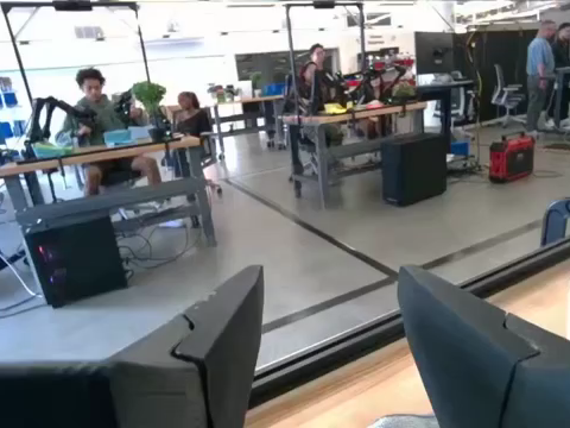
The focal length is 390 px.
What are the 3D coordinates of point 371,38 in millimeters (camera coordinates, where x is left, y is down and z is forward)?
(-1019, -2068, 4499)

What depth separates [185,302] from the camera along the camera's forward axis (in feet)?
7.58

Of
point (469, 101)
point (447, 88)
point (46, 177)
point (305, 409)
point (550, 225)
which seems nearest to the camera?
point (305, 409)

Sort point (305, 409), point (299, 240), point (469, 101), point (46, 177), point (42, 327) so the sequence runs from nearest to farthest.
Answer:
point (305, 409), point (42, 327), point (46, 177), point (299, 240), point (469, 101)

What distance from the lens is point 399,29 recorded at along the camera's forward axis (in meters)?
4.54

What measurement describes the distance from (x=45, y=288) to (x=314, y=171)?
2.64 metres

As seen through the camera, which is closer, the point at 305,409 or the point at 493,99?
the point at 305,409

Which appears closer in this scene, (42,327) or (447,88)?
(42,327)

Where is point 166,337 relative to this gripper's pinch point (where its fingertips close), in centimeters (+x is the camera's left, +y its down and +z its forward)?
(3.5, 0.1, -4.3)

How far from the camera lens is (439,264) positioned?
8.075 feet

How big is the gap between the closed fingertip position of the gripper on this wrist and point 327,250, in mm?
2763

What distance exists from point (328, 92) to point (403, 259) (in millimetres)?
1737

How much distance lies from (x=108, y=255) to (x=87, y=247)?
13.4cm

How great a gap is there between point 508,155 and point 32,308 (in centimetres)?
417.4

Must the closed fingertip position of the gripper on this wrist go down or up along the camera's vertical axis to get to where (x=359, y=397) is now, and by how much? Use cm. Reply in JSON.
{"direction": "down", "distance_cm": 13.6}

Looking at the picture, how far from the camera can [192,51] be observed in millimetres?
4585

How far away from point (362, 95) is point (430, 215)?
4.139 ft

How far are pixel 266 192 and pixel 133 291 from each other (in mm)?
2134

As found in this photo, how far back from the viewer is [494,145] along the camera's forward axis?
377.8cm

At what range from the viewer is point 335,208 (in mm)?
3675

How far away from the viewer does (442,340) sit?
0.259 ft

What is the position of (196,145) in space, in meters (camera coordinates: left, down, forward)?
(0.594, -0.460, 2.628)

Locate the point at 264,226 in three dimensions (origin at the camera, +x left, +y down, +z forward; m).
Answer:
(0.178, 0.110, 3.389)

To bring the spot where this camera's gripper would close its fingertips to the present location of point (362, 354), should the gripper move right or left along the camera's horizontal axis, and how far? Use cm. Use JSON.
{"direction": "right", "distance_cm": 6.1}

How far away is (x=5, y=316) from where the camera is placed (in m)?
2.39

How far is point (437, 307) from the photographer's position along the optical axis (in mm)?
80

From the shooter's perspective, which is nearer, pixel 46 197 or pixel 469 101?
pixel 46 197
